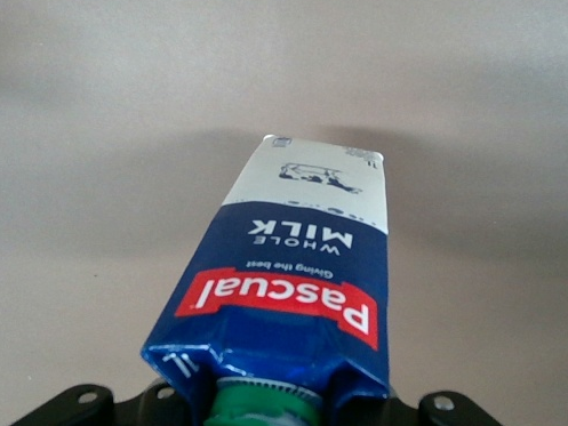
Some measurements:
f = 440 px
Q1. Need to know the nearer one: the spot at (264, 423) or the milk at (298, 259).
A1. The spot at (264, 423)

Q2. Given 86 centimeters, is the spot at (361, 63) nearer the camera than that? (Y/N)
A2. Y

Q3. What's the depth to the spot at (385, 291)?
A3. About 13.0 centimeters

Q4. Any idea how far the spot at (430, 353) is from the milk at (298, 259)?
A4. About 35.0 centimeters

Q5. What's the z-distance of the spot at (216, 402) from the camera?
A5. About 10.7 centimeters

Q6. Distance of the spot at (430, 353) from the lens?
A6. About 42.4 centimeters

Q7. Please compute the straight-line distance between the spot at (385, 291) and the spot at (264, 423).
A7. About 5.2 centimeters

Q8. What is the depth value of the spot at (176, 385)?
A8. About 10.8 centimeters

